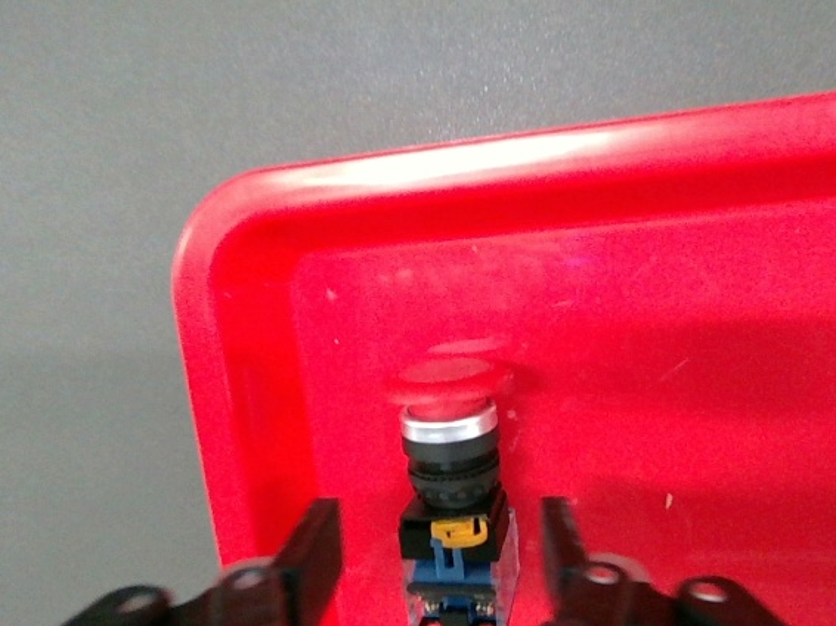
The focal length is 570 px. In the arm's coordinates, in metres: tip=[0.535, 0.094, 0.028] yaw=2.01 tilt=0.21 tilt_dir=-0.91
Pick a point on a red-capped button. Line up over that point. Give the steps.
Red-capped button: pixel (451, 461)
Going straight down, the gripper lands at: (442, 548)
Error right in the picture: about 0.002 m
Error up in the picture: about 0.023 m
Picture right, in the arm's axes = (cos(yaw), sin(yaw)) = (cos(2.01), sin(2.01)) = (-0.425, 0.905)
Picture up, in the arm's axes = (-sin(yaw), cos(yaw)) = (-0.905, -0.425)
Move = error right * picture right + error up * picture up = 0.002 * (-0.425, 0.905) + 0.023 * (-0.905, -0.425) = (-0.022, -0.008) m
Goal = tip + move = (0.535, 0.094) + (-0.022, -0.008) = (0.513, 0.086) m
Length of the move = sqrt((-0.022)^2 + (-0.008)^2) = 0.023 m
Lined up already (within 0.02 m)? 0.023 >= 0.02, so no
